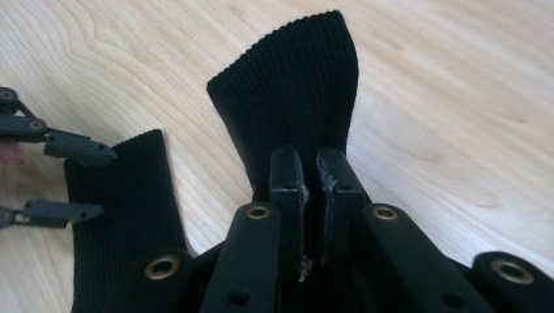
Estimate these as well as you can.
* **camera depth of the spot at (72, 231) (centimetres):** 19
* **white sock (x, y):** no white sock in this image
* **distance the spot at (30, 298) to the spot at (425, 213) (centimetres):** 26
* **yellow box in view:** no
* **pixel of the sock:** (124, 196)
